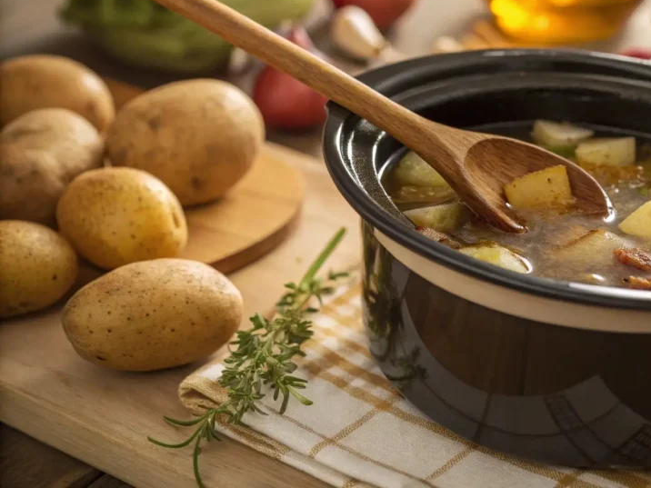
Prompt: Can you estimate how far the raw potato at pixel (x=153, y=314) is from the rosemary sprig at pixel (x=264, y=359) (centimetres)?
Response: 5.7

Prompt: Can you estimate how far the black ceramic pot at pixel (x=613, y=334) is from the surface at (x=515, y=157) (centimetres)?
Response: 14.2

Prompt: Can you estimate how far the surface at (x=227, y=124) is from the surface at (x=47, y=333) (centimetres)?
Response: 15.5

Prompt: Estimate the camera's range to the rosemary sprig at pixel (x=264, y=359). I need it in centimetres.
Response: 69.6

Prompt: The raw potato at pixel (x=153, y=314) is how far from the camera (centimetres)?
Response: 70.9

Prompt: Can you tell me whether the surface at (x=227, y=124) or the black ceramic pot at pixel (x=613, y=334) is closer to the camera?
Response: black ceramic pot at pixel (x=613, y=334)

